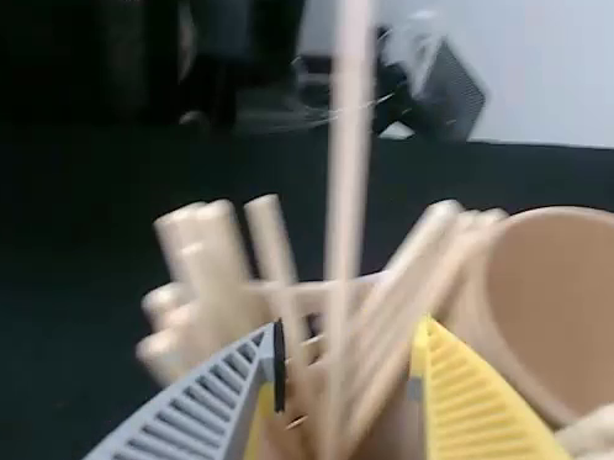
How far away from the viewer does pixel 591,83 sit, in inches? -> 33.4 inches
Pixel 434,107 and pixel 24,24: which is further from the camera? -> pixel 434,107
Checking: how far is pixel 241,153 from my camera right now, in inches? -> 16.9 inches
